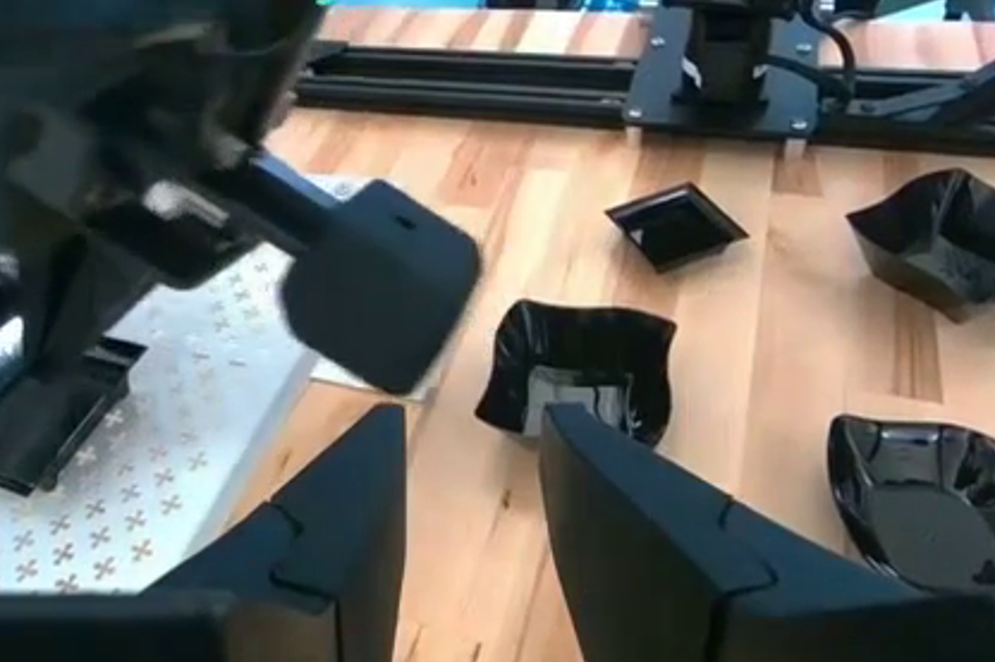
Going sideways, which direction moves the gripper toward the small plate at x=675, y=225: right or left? right
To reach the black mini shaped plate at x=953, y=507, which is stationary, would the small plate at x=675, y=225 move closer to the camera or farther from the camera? closer
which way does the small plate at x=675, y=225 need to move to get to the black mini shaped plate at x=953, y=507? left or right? right
